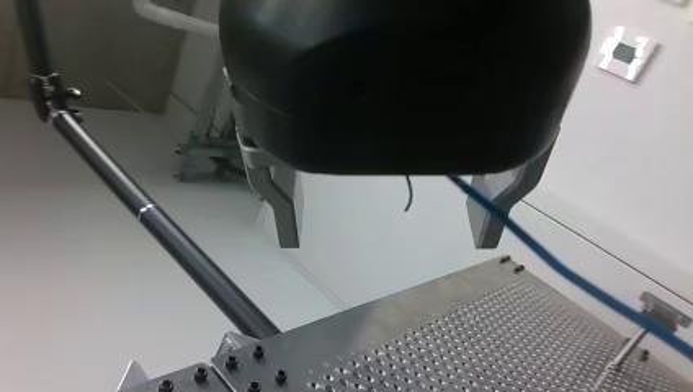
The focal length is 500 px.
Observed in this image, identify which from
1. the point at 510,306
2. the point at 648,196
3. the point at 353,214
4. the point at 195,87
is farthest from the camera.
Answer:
the point at 195,87

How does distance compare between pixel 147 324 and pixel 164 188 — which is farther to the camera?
pixel 164 188

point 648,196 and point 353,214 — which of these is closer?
point 648,196

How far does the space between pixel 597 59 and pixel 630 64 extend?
87 mm

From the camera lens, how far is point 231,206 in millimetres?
2147

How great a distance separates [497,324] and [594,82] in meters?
0.991

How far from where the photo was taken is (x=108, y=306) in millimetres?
1381

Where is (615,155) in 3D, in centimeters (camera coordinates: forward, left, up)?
(137.8, -72.7, 15.3)

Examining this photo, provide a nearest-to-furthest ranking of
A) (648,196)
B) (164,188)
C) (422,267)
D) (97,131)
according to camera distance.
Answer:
1. (648,196)
2. (422,267)
3. (164,188)
4. (97,131)

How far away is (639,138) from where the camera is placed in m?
1.340

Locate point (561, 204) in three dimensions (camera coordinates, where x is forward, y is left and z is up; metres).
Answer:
(1.451, -0.610, 0.019)

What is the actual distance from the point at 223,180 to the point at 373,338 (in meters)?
1.947

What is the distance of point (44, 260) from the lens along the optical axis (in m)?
1.426

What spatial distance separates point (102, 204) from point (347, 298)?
943 mm

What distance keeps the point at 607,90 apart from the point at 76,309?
1552 millimetres

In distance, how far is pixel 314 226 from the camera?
186.7cm

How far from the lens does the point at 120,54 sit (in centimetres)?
240.4

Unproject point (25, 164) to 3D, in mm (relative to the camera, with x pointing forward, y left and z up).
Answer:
(1802, 1182, 171)

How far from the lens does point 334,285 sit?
6.026 feet

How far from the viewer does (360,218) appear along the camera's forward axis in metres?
1.744

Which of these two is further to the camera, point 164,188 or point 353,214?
point 164,188

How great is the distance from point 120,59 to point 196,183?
2.559 ft

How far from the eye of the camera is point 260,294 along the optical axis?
1.692 m
